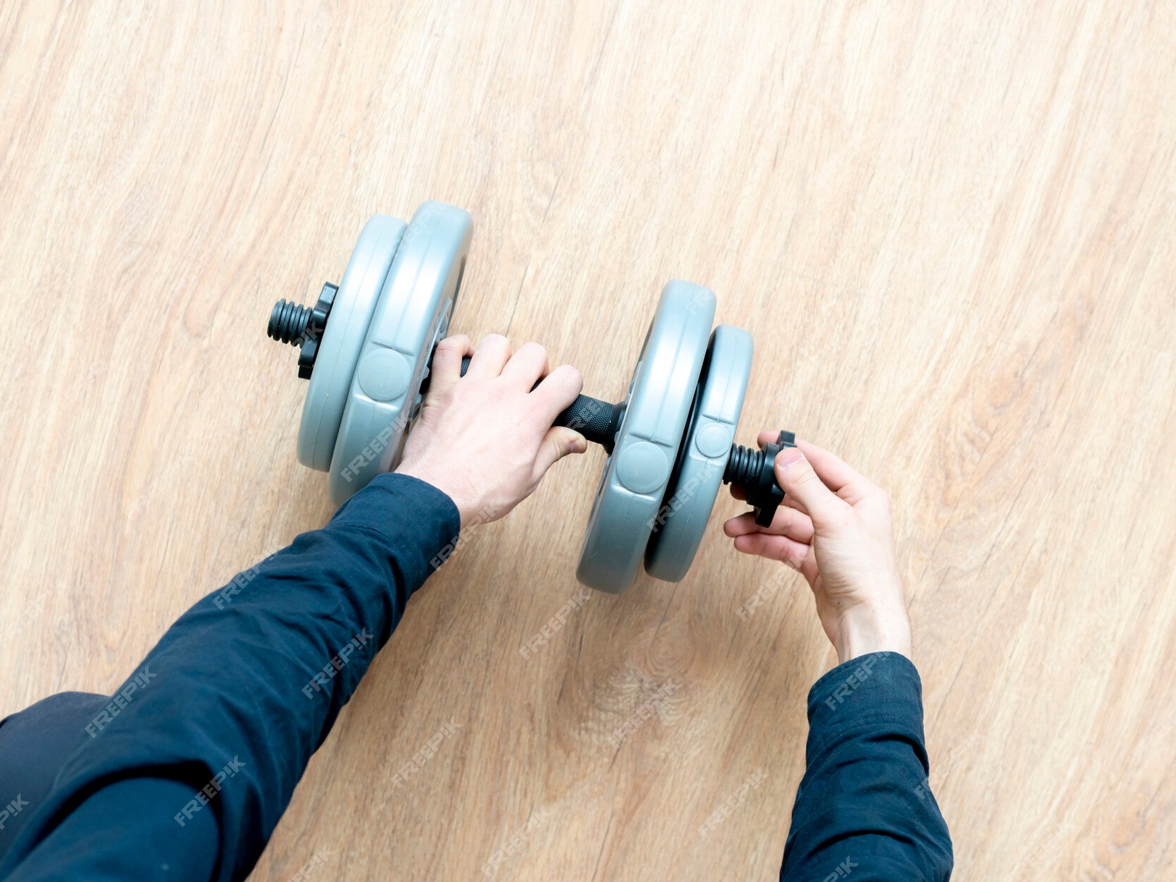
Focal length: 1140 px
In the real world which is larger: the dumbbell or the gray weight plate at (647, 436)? The dumbbell
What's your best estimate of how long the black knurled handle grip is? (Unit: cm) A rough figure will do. 14 cm
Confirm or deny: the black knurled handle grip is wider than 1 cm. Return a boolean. True
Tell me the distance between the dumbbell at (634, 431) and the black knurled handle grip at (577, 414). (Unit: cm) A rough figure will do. 10 cm
